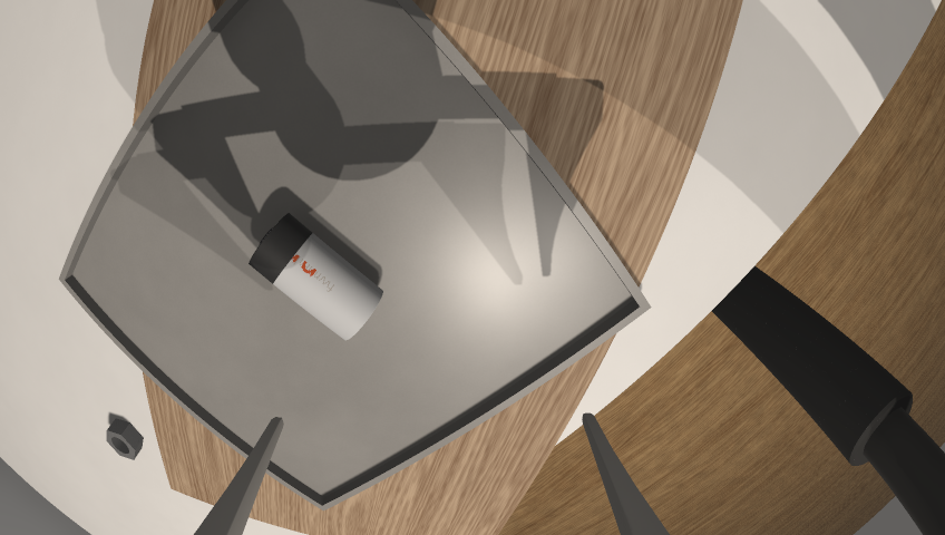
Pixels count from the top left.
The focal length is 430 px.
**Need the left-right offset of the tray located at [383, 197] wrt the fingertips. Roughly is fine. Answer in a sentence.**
The left/right gap between the gripper fingers and the tray located at [383, 197] measures 2 cm left.

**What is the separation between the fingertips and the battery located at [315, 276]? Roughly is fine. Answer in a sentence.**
The gap between the jaw tips and the battery located at [315, 276] is about 7 cm.

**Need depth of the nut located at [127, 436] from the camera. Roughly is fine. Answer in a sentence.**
The nut located at [127, 436] sits 21 cm from the camera.

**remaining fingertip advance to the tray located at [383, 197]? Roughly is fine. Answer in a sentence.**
Looking down the gripper's axis, the fingertips are behind the tray located at [383, 197] by 6 cm.

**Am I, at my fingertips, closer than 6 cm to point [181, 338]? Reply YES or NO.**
NO.

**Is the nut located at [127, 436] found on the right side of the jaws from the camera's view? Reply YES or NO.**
NO.

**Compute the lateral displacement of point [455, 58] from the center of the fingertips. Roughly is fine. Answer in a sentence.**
The lateral shift required before the jaws line up with point [455, 58] is 1 cm right.

